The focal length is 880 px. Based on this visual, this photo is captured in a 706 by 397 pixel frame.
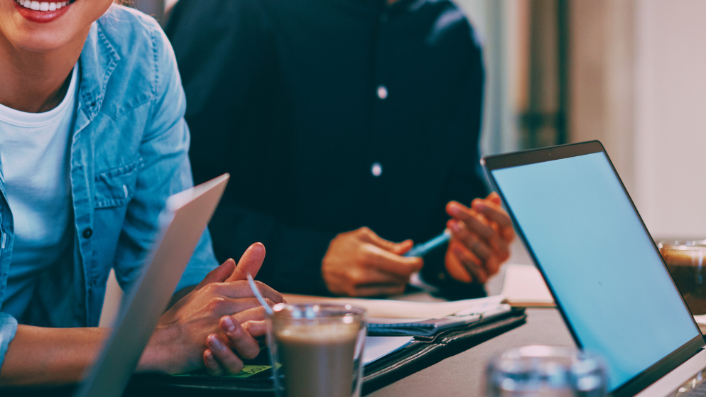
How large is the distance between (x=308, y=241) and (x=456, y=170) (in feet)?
1.90

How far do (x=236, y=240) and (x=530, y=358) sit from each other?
110 centimetres

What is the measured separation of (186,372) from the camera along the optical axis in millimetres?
877

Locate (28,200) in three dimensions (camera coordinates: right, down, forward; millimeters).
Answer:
(-432, 3, 1153)

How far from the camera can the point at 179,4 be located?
1.78 metres

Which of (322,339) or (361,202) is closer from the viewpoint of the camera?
(322,339)

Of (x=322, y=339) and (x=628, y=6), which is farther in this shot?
(x=628, y=6)

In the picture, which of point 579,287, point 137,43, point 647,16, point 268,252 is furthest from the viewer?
point 647,16

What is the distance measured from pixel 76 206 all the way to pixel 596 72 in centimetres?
406

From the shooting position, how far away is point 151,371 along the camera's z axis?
868mm

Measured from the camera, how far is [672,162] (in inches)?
178

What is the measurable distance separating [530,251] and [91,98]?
698mm

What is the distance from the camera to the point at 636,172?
472 cm

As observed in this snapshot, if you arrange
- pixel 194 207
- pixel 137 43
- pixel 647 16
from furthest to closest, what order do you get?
pixel 647 16, pixel 137 43, pixel 194 207

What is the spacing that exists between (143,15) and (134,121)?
211 millimetres

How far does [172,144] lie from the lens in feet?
4.24

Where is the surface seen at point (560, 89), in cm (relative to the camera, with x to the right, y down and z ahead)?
(117, -62, 504)

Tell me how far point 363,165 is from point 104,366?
4.81 feet

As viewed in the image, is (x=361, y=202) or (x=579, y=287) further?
(x=361, y=202)

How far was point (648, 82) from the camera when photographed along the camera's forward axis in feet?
15.4

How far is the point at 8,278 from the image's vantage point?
1160 millimetres

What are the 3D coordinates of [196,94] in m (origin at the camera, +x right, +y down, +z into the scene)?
(-0.31, -0.20, 1.71)

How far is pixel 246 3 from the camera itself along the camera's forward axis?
1.85 meters
